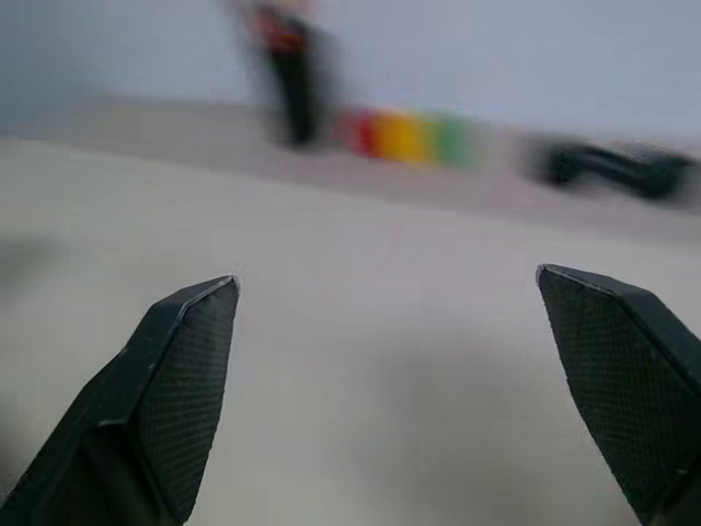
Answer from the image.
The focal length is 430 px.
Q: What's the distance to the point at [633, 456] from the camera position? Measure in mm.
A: I'd say 69mm.
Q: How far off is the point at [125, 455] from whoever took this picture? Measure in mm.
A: Roughly 57mm.
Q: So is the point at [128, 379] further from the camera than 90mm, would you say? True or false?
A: false
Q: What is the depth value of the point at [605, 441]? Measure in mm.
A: The camera is 76mm from the point at [605, 441].
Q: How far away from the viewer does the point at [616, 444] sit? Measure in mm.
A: 73mm.
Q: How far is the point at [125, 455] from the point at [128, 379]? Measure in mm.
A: Estimated: 10mm.
